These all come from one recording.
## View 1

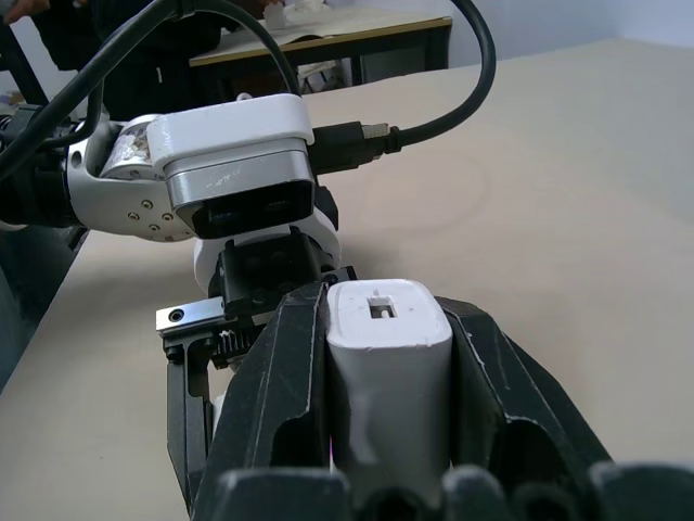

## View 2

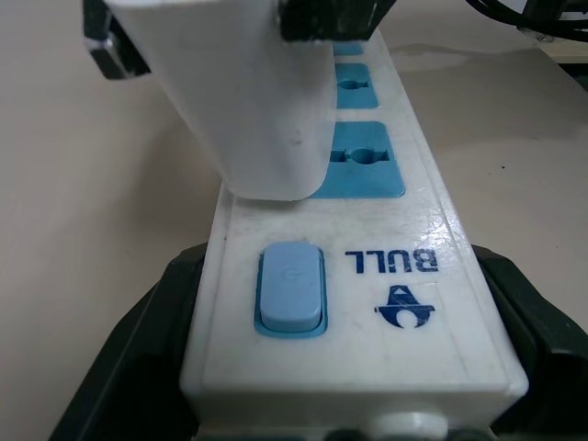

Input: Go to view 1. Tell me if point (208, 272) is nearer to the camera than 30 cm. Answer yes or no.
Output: Yes.
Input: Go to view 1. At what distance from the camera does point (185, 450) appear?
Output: About 12.5 cm.
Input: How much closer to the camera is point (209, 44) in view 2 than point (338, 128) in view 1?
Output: 10.0 cm.
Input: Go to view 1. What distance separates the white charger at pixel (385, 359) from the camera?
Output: About 6.9 cm.
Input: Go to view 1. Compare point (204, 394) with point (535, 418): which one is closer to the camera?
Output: Point (535, 418).
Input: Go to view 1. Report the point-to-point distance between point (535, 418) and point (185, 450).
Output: About 10.4 cm.
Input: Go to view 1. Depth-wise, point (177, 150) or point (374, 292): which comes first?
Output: Point (374, 292).
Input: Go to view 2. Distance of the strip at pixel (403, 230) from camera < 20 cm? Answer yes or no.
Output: Yes.
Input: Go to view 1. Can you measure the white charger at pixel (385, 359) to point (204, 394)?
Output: About 10.0 cm.
